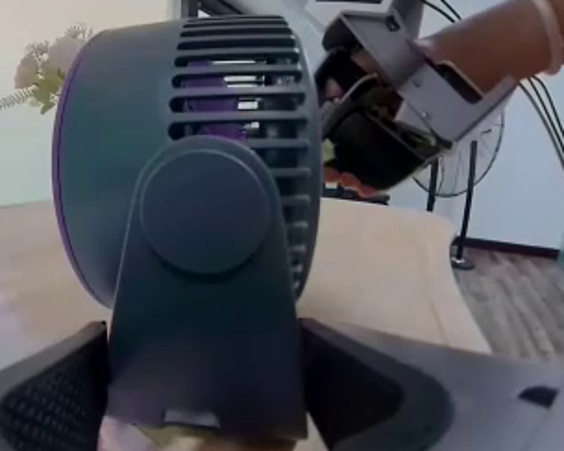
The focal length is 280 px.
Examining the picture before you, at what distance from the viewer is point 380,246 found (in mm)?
380

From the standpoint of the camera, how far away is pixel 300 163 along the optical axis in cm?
9.9

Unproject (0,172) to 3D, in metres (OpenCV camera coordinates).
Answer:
(-0.882, -0.144, 0.588)

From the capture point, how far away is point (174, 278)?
8.5 cm

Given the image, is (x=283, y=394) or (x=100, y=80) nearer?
(x=100, y=80)

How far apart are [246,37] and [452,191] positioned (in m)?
2.49

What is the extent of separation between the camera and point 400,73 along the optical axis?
16.4 cm

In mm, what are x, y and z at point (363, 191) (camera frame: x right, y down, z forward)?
(66, -26, 229)

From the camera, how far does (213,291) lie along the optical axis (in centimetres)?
8.9

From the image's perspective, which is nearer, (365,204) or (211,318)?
(211,318)

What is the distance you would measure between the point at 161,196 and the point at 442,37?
211mm

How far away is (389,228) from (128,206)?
17.67 inches

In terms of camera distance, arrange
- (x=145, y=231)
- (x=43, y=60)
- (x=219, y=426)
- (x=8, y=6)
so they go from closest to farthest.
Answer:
1. (x=145, y=231)
2. (x=219, y=426)
3. (x=43, y=60)
4. (x=8, y=6)

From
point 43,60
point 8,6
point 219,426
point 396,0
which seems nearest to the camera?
point 219,426

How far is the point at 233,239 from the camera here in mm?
84

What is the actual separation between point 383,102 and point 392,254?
205mm

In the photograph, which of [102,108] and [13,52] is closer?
[102,108]

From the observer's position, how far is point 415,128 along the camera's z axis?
173 mm

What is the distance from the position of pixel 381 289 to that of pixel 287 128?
0.21 m

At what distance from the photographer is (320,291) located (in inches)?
9.95

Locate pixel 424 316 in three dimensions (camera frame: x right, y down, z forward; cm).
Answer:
(11.4, 7.3, 22.1)

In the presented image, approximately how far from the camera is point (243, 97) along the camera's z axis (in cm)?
9.2

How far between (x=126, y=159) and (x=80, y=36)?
1.524 ft
